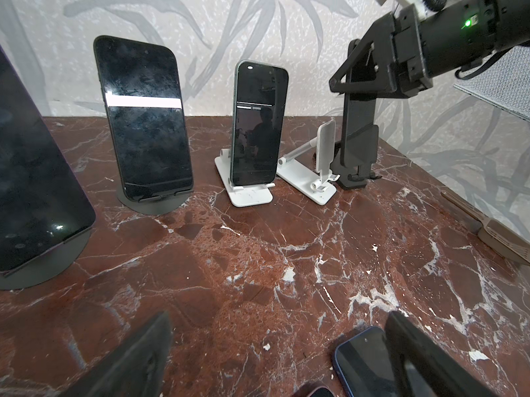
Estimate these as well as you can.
Ignoring sideways offset, the round-based stand near 53,262 is ahead of the fingertips along the tool axis by 9.5 centimetres.
Ignoring sideways offset, the black stand near 159,205 is ahead of the fingertips along the tool axis by 18.5 centimetres.
To line the gripper up with the black stand near 159,205, it needs to move 15.1 centimetres to the left.
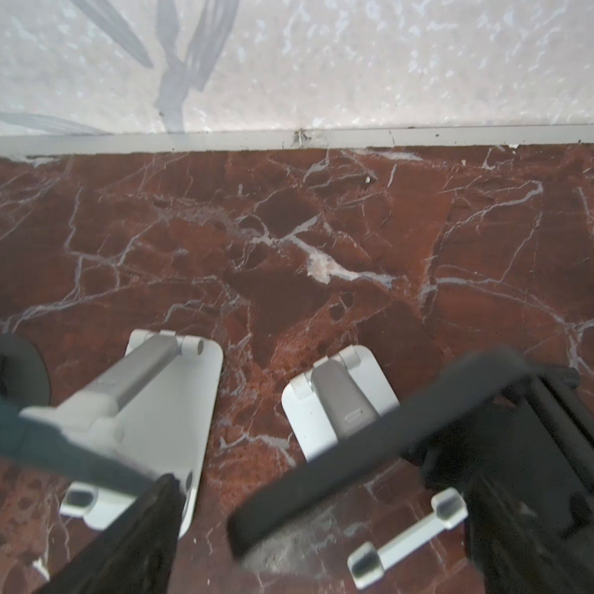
Ignoring sideways offset, the white stand near 140,415 is ahead of the fingertips along the tool axis by 9.6 centimetres.
To line the gripper up with the white stand near 140,415, it needs to move 11.7 centimetres to the left.
